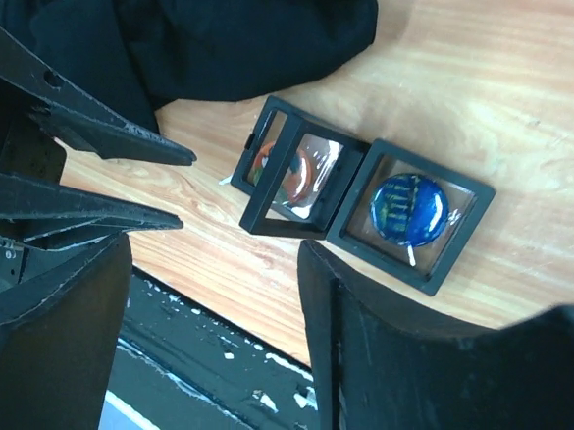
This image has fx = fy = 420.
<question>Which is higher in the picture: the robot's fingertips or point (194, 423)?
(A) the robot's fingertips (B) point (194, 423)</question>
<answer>(A)</answer>
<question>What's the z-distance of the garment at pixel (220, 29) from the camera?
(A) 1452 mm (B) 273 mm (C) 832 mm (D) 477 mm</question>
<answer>(B)</answer>
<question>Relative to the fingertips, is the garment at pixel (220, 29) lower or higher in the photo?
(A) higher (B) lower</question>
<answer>(A)</answer>
